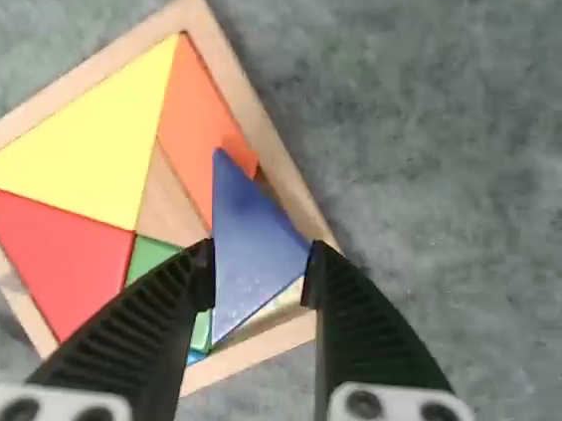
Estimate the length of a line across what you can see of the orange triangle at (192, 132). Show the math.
Physical size: about 2.6 cm
Edges: (163, 149), (229, 111)
Apparent size = sqrt((229 - 163)^2 + (149 - 111)^2) = 76 px
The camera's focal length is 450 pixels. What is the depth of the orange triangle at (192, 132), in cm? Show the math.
Distance = focal length * physical size / apparent size = 450 * 2.6 / 76 = 15.4 cm
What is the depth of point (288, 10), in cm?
14.7
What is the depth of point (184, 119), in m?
0.151
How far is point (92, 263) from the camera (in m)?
0.164
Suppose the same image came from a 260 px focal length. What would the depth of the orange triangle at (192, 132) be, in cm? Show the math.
Distance = focal length * physical size / apparent size = 260 * 2.6 / 76 = 8.9 cm
